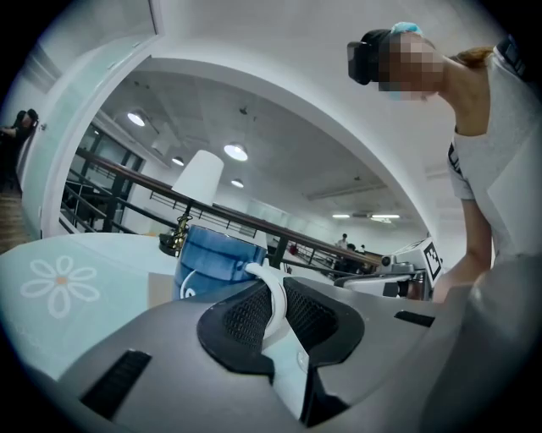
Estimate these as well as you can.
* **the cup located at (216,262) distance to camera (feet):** 0.3
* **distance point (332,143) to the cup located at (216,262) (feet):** 10.6
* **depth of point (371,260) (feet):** 4.1
